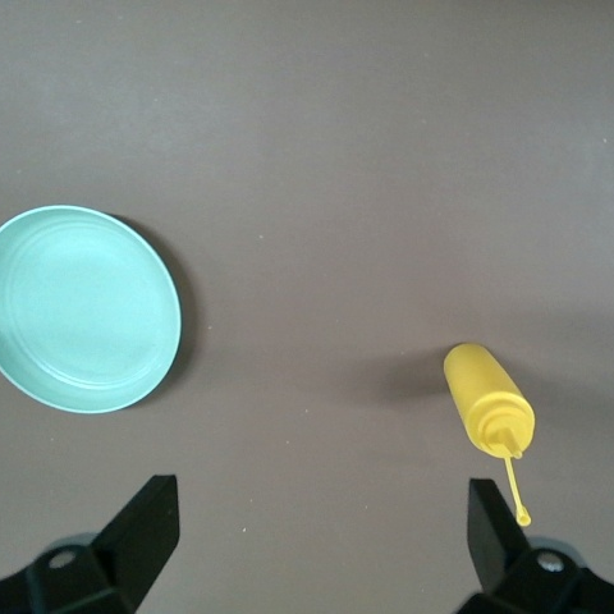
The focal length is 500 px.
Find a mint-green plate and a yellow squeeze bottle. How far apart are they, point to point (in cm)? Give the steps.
Mint-green plate: at (77, 312), depth ≈ 47.8 cm
Yellow squeeze bottle: at (498, 416), depth ≈ 33.3 cm
Gap across the image ≈ 37.4 cm
Depth gap = 47.8 − 33.3 = 14.5 cm
Straight-line distance = √(gap across the image² + depth gap²) = √(37.4² + 14.5²) = 40.1 cm
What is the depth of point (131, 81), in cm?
43.3
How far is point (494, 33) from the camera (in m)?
0.41
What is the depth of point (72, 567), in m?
0.10
